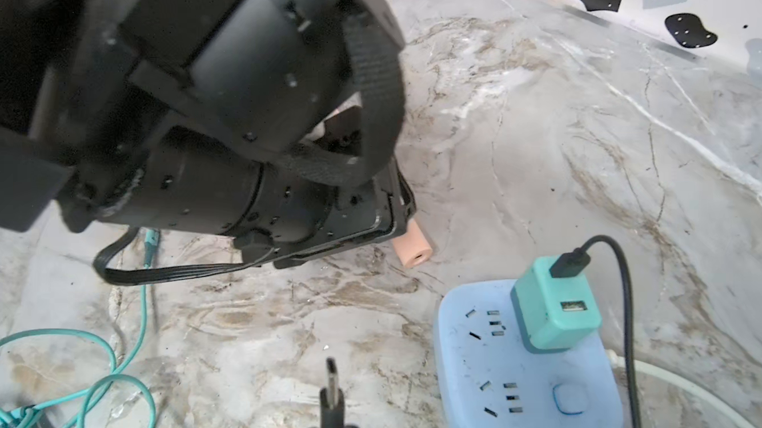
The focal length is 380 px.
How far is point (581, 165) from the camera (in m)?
0.33
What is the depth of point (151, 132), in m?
0.12
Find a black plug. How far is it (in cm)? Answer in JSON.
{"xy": [572, 262], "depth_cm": 19.6}
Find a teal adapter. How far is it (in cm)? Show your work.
Position in the image: (557, 311)
Edges: (516, 317), (590, 290)
Apparent span = √((590 − 516)² + (317 − 290)²) = 79 px
Physical span ≈ 4.3 cm
Depth = focal length × physical span / apparent span = 380 × 4.3 / 79 = 20.7 cm
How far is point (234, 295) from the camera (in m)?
0.30
